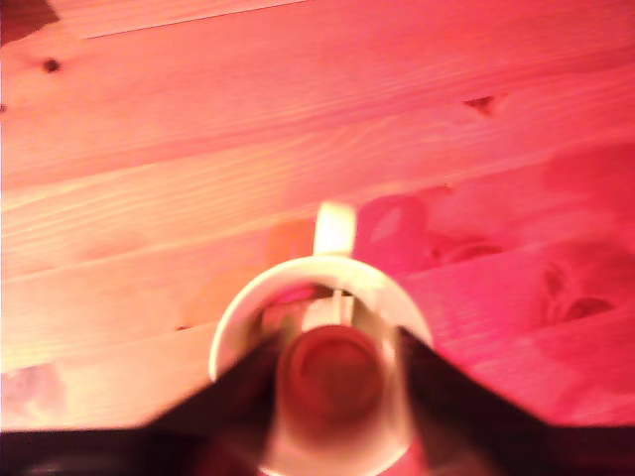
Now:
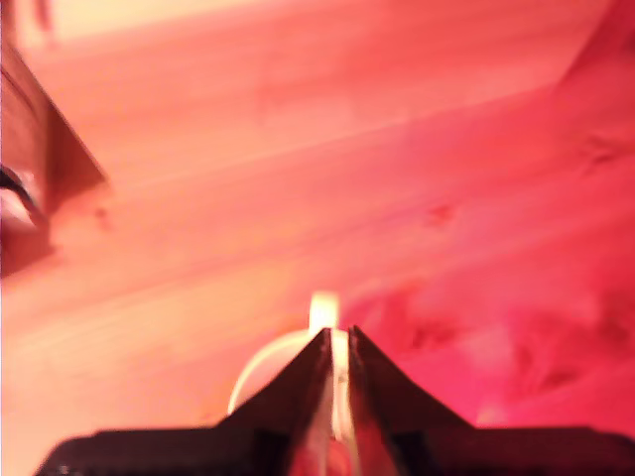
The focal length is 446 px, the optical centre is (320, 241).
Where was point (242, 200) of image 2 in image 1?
[235, 63]
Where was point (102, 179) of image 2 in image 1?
[52, 19]
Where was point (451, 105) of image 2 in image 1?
out of view
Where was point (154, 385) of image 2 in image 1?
[127, 287]
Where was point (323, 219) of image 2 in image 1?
[337, 98]
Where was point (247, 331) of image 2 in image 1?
[238, 232]
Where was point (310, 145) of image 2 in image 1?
out of view
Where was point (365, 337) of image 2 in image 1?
on the gripper
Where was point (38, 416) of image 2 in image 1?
out of view
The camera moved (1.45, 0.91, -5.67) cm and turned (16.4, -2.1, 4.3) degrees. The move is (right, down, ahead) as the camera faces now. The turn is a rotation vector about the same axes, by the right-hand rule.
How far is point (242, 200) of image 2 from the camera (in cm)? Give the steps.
Same point in image 1: (235, 63)
Lens distortion: small
With the camera's turn undone = (235, 63) rotated by (-16.4, 2.1, -4.3) degrees = (249, 205)
Parallax in x = 249 - 242 = 7 px, too small to triangulate
Depth ≈ 35.3 cm
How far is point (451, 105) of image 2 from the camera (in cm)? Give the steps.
Same point in image 1: out of view, so can't triangulate
Depth ≈ 39.6 cm
